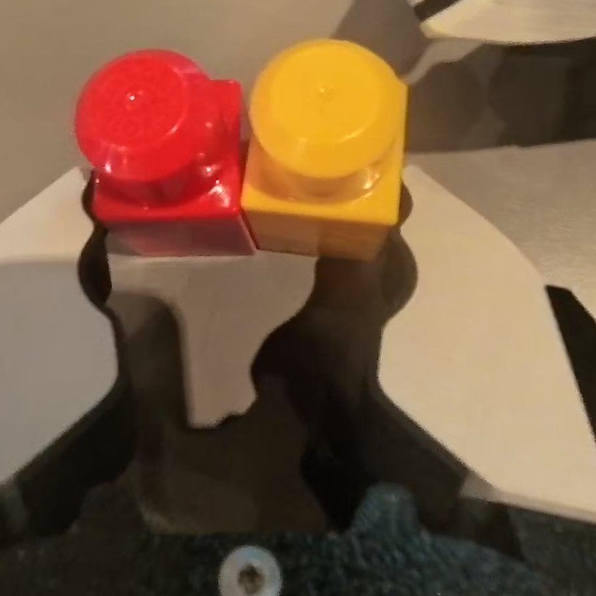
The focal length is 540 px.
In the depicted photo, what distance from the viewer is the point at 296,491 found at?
0.138 metres

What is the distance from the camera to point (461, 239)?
10.4 centimetres

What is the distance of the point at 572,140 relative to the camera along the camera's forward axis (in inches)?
5.77

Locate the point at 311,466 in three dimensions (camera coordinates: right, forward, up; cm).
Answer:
(0.2, 13.8, -3.8)

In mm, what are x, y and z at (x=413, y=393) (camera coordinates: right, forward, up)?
(15, 77, -12)

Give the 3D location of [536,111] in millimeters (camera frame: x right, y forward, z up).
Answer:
(64, 148, 53)

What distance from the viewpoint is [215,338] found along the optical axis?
14.2 centimetres

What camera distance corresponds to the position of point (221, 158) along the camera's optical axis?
104 mm

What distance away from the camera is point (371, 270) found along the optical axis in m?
0.143

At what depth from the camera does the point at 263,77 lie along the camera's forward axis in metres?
0.091

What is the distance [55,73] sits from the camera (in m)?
0.152

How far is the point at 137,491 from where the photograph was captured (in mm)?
138
